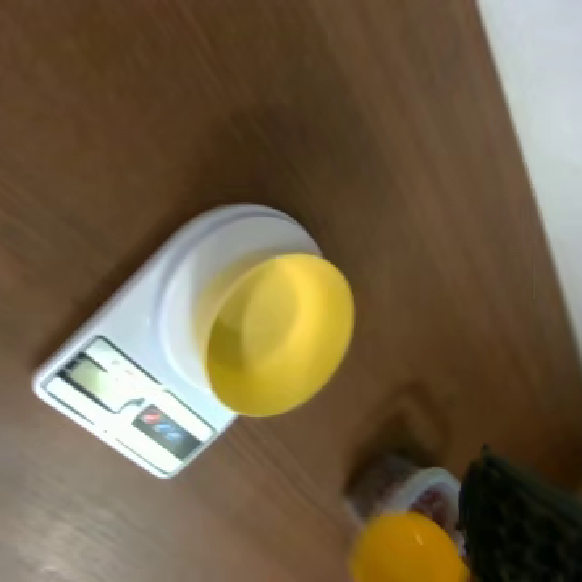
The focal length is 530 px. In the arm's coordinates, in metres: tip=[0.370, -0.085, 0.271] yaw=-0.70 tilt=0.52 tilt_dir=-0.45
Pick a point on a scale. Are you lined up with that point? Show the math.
Scale: at (122, 379)
Going straight down, the gripper lands at: (2, 214)
Gap right in the picture: about 0.065 m
Gap up in the picture: about -0.123 m
Picture right, in the arm's axes = (cos(yaw), sin(yaw)) = (cos(-0.70), sin(-0.70)) = (0.765, -0.644)
Picture up, in the arm's axes = (-sin(yaw), cos(yaw)) = (0.644, 0.765)
Move = gap right * picture right + gap up * picture up = 0.065 * (0.765, -0.644) + (-0.123) * (0.644, 0.765) = (-0.029, -0.136) m
Goal = tip + move = (0.370, -0.085) + (-0.029, -0.136) = (0.341, -0.221) m
Distance to move = sqrt((-0.029)^2 + (-0.136)^2) = 0.139 m
Lined up (within 0.02 m)? 0.139 >= 0.02, so no
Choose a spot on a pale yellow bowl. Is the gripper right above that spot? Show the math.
Pale yellow bowl: at (277, 307)
Going straight down, the gripper lands at: (2, 214)
Gap right in the picture: about 0.181 m
Gap up in the picture: about -0.079 m
Picture right, in the arm's axes = (cos(yaw), sin(yaw)) = (cos(-0.70), sin(-0.70)) = (0.765, -0.644)
Picture up, in the arm's axes = (-sin(yaw), cos(yaw)) = (0.644, 0.765)
Move = gap right * picture right + gap up * picture up = 0.181 * (0.765, -0.644) + (-0.079) * (0.644, 0.765) = (0.088, -0.177) m
Goal = tip + move = (0.370, -0.085) + (0.088, -0.177) = (0.458, -0.262) m
Distance to move = sqrt(0.088^2 + (-0.177)^2) = 0.198 m
Lined up (within 0.02 m)? 0.198 >= 0.02, so no
